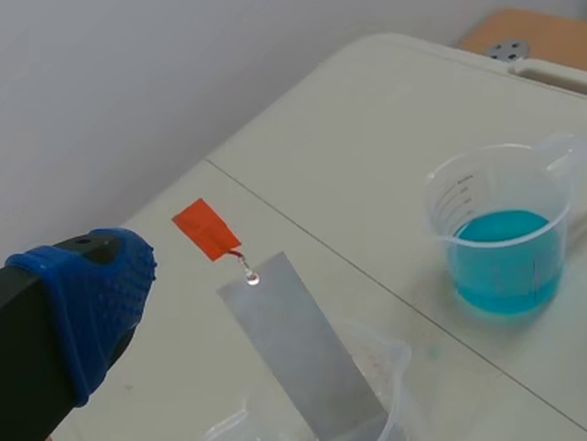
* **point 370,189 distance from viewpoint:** 20 in
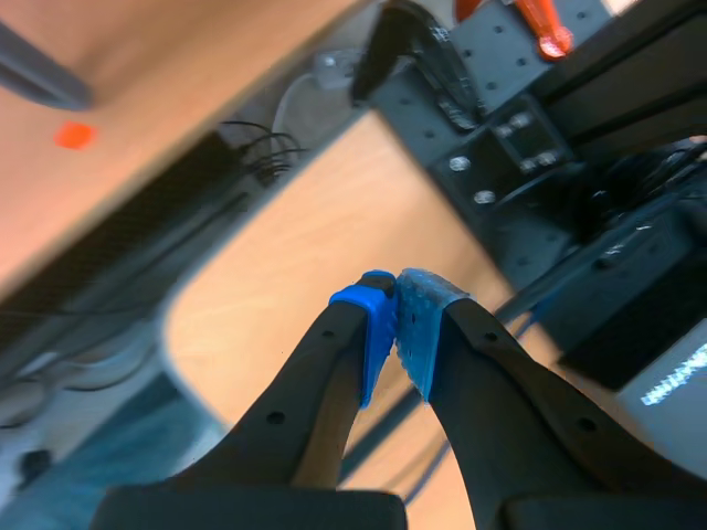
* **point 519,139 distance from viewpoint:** 12 in
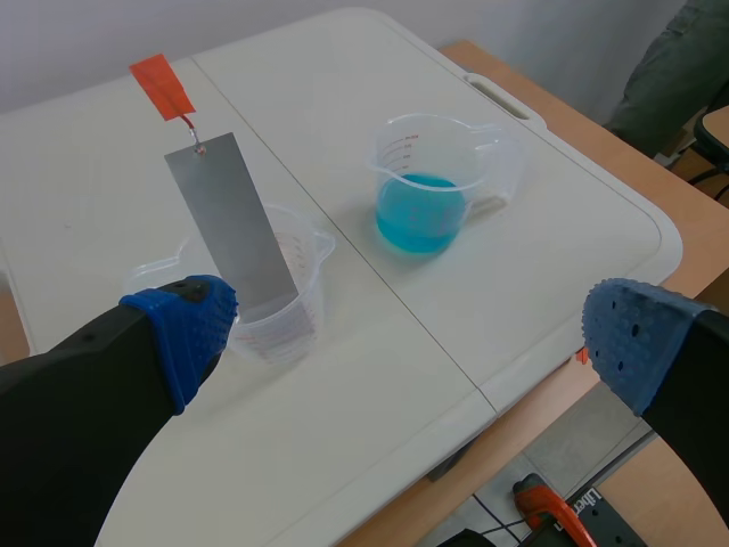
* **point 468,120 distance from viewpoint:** 19 in
